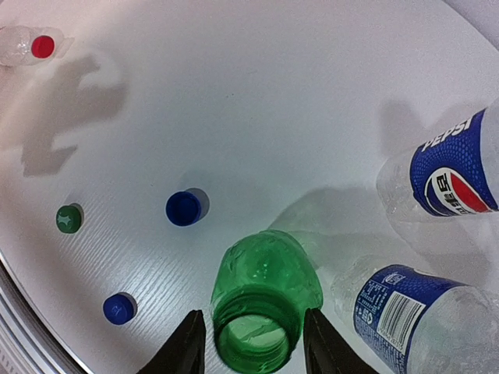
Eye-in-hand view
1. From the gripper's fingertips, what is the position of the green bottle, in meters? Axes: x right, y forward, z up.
(0.005, 0.005, 0.015)
